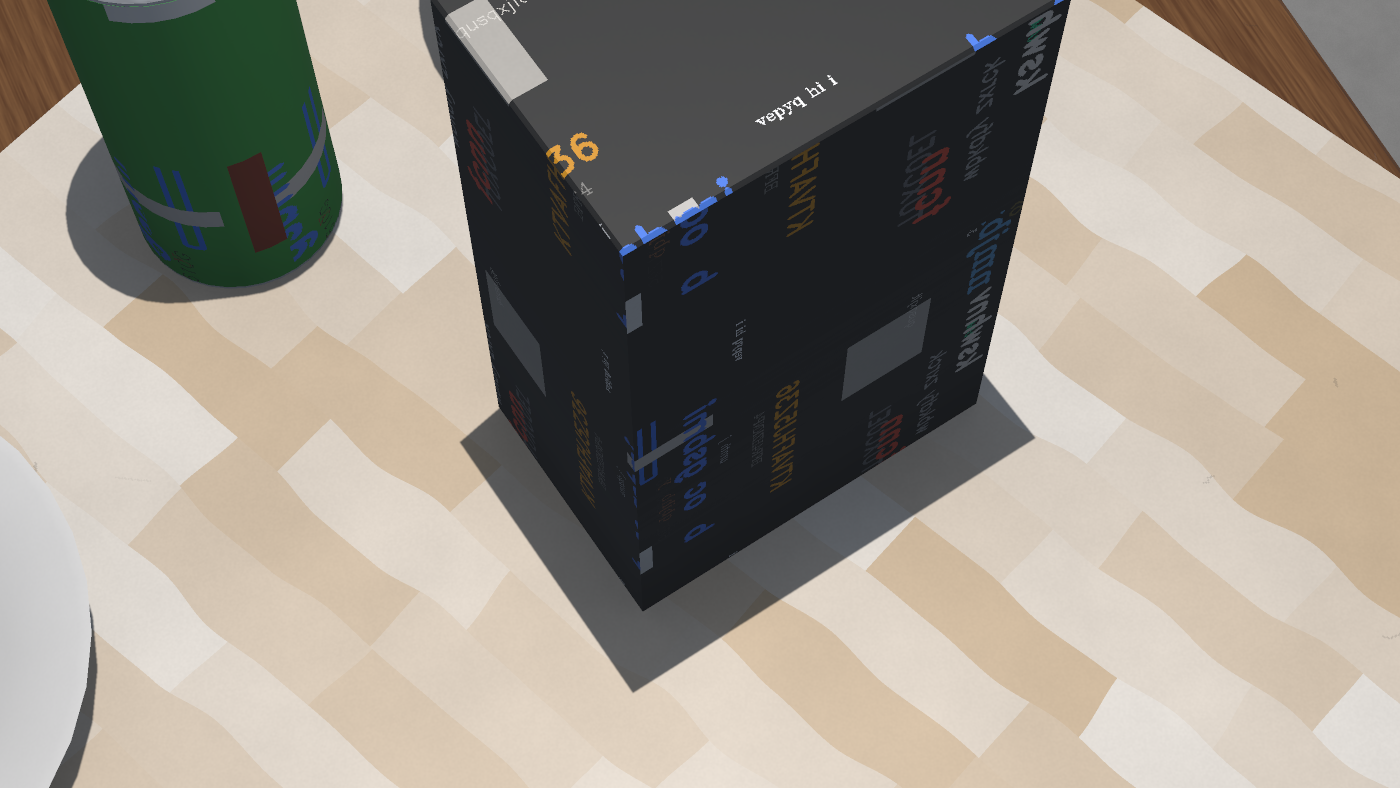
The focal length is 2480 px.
- What's the camera's distance to point (x=534, y=123)? I need it in meters.
- 0.449 m
- Seen from the camera, which is farther off, point (x=490, y=61) or point (x=947, y=257)?
- Point (x=947, y=257)
- How far is point (x=958, y=258) from me, looking through this camera? I need it in meters.
- 0.535 m
